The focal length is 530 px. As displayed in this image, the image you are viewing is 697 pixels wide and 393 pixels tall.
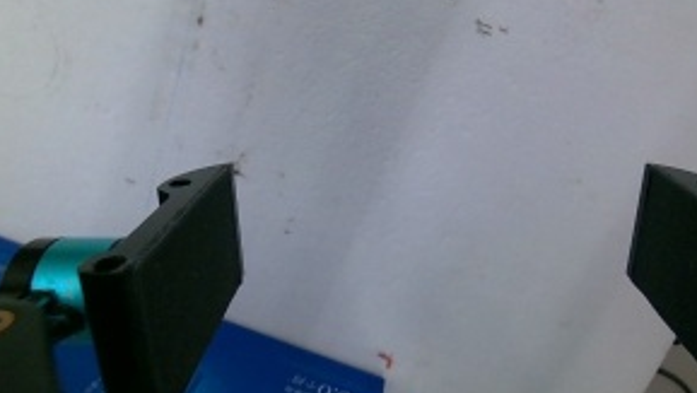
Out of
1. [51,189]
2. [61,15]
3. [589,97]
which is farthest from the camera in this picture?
[51,189]

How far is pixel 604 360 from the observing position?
28.6 cm

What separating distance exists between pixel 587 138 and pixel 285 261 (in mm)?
171

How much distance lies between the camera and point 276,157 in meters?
0.276

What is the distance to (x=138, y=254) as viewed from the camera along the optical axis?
0.072 m

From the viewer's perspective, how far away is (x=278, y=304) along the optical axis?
0.301 meters

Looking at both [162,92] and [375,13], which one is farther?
[162,92]

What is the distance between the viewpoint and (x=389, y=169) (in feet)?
0.887

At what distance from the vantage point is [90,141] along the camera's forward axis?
28.7 centimetres

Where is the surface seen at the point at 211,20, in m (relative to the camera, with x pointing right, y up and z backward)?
(-0.067, 0.086, -0.260)

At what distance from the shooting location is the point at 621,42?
238 mm

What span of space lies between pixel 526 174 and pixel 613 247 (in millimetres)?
62

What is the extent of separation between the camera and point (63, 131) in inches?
11.32

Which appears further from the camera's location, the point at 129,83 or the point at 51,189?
the point at 51,189

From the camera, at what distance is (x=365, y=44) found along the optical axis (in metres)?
0.254

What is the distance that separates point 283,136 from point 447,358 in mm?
155

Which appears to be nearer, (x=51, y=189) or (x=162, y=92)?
(x=162, y=92)

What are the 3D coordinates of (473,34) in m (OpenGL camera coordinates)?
(0.060, 0.078, -0.246)

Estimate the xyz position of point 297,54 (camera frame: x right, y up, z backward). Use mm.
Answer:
(-24, 70, -259)

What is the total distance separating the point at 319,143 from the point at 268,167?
3.0 cm

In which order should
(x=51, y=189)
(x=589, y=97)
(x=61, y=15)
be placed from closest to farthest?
1. (x=589, y=97)
2. (x=61, y=15)
3. (x=51, y=189)

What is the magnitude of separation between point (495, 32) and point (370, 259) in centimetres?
13.4

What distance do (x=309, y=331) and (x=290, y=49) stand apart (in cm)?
15.6
